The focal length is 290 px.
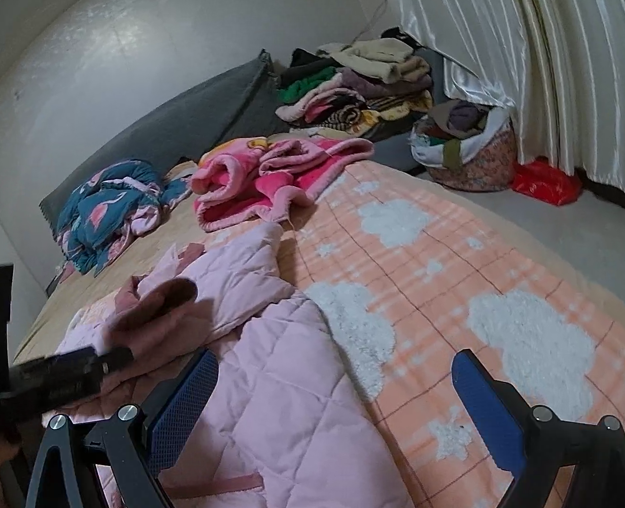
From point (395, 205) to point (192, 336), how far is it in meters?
0.360

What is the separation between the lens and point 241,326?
12.49 inches

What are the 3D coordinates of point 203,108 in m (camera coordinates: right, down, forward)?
(-0.784, -1.035, 1.764)

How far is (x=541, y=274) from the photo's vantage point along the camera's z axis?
23.2 cm

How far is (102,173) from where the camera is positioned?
1283 mm

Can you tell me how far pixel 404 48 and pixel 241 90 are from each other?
1.124 metres

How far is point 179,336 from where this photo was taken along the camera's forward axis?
0.298 meters

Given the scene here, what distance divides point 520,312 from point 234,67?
2348 millimetres

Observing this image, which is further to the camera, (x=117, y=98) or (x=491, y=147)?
(x=117, y=98)

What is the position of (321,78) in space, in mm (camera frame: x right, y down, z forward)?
(33, -1049, 1495)

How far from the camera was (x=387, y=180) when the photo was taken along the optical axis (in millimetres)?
571

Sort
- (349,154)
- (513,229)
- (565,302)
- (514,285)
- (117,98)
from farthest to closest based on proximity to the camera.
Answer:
(117,98)
(349,154)
(513,229)
(514,285)
(565,302)

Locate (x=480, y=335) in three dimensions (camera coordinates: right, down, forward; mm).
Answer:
(146, 70, 215)

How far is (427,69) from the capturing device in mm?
1349

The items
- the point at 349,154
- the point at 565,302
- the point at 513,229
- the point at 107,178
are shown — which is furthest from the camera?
the point at 107,178

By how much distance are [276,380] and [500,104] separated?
1498 mm

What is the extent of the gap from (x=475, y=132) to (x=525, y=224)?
484 mm

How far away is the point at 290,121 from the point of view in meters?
1.756

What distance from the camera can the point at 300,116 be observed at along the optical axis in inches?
61.54

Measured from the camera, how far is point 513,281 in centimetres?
24.2

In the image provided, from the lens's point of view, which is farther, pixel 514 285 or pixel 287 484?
pixel 514 285

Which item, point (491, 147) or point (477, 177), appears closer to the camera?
point (491, 147)

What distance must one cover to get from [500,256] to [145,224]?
4.018 feet
